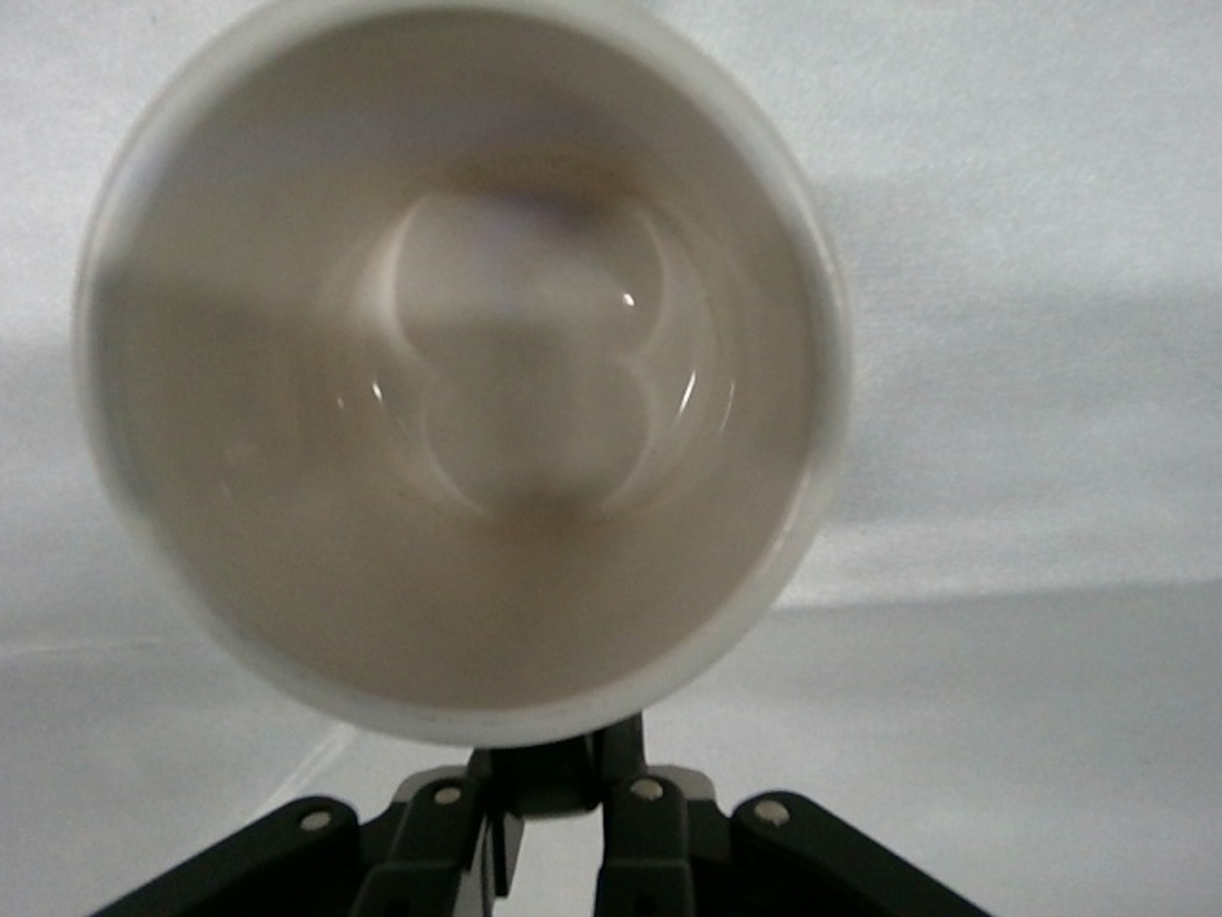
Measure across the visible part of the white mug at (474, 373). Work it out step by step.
Real size ≈ 14.8 cm
Endpoints: (81, 373), (848, 373)
Apparent size = 848 − 81 = 767 px
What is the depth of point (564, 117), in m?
0.133
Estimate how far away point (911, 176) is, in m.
0.188
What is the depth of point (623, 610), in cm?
13.6
